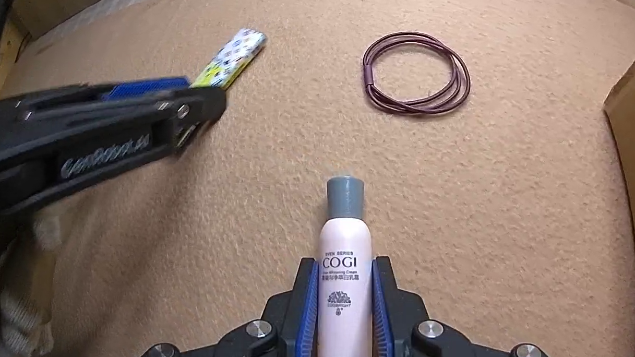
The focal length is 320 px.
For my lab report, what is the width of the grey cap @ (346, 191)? 1.4cm.
